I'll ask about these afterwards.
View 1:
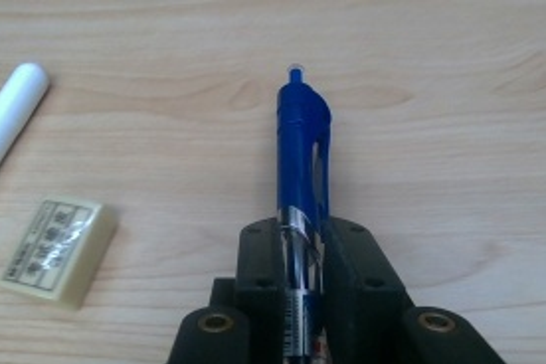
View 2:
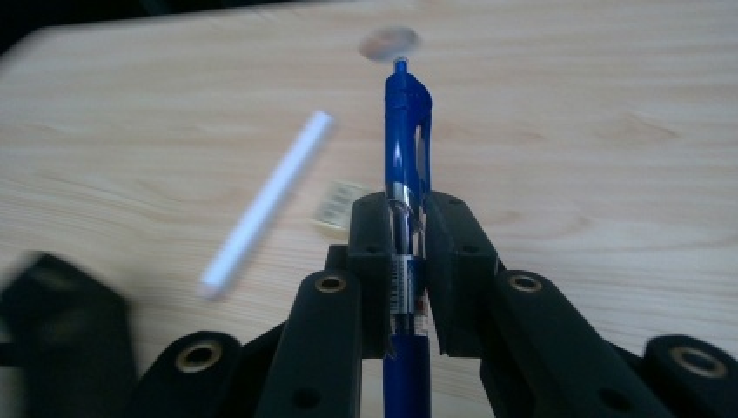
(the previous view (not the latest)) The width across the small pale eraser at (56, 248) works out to 23 millimetres.
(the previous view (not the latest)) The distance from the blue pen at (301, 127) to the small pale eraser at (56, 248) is 78 millimetres.
